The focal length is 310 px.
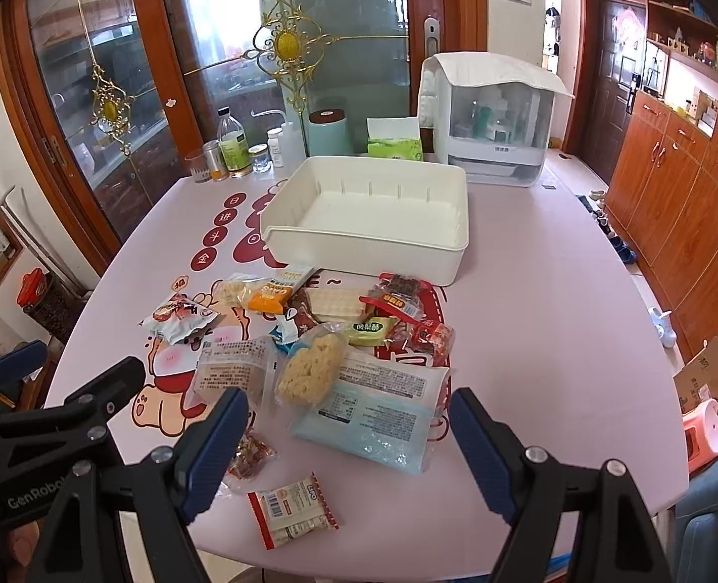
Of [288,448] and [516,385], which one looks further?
[516,385]

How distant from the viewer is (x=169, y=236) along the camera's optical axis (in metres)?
0.591

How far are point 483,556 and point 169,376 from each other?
0.454m

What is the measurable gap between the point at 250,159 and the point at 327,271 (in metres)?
0.454

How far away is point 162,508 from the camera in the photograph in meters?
0.049

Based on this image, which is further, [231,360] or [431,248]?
[431,248]

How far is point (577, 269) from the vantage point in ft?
1.479

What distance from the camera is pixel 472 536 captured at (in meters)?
0.222

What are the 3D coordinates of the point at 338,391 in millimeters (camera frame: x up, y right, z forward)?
(-107, -21, 320)

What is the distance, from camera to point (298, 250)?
0.450m

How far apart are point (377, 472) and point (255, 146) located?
30.14 inches

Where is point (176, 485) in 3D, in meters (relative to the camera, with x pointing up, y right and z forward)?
(-0.051, -0.049, 0.060)

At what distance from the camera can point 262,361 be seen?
34.1 cm

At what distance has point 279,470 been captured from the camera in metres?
0.286

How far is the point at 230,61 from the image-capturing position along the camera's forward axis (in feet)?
1.864

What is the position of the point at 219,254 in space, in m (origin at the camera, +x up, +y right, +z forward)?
(0.071, -0.255, 0.526)

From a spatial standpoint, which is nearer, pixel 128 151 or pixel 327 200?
pixel 327 200

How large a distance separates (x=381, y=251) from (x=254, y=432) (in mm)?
278

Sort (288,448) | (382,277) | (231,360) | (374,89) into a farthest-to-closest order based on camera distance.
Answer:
(374,89) → (382,277) → (231,360) → (288,448)

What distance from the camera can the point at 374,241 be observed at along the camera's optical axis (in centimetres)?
39.6

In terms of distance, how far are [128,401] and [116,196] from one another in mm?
1218

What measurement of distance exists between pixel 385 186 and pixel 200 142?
22.13 inches

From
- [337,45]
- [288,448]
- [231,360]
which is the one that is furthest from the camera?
[337,45]
